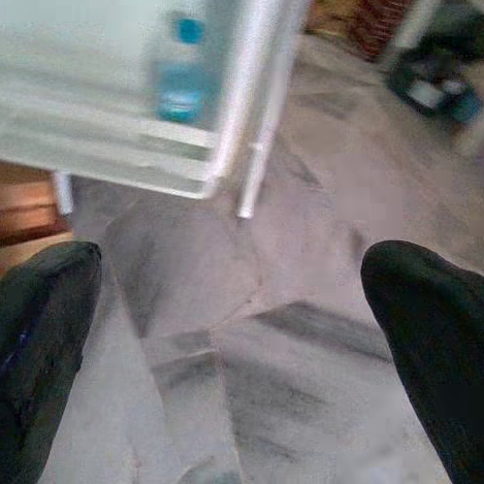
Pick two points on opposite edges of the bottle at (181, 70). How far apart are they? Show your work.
Physical size ≈ 12.3 cm
Edges: (181, 17), (181, 122)
Size in pixels = 122 - 17 = 105 px
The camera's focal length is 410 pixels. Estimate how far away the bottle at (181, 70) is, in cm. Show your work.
Depth = focal length × physical size / size in pixels = 410 × 12.3 / 105 = 48.0 cm
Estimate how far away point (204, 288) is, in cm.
88.6
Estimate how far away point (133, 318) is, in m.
0.827
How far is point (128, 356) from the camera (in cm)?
78.5
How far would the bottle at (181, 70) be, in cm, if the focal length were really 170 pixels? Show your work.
Depth = focal length × physical size / size in pixels = 170 × 12.3 / 105 = 19.9 cm
